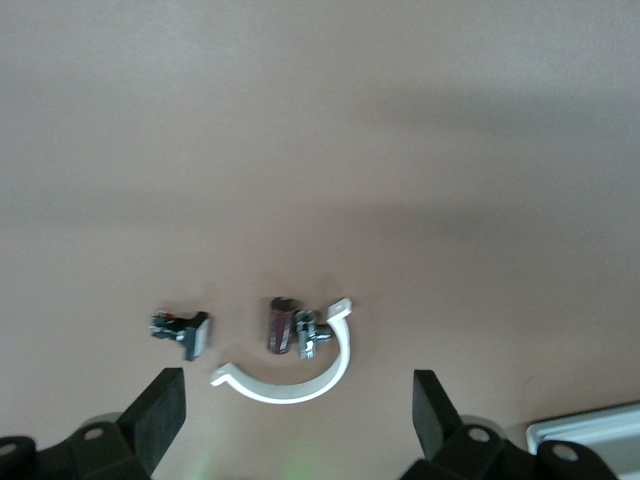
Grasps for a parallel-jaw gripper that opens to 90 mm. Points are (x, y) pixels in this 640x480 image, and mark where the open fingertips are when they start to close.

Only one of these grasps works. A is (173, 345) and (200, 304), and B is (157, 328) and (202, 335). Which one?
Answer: A

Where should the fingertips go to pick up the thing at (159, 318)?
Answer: [[150, 340], [214, 316]]

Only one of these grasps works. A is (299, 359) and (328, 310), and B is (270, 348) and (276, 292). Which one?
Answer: B

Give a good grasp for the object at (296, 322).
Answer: [[292, 357], [308, 302]]

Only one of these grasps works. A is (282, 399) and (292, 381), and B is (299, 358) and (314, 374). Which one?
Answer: A

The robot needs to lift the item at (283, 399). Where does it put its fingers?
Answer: [[315, 364], [333, 390]]

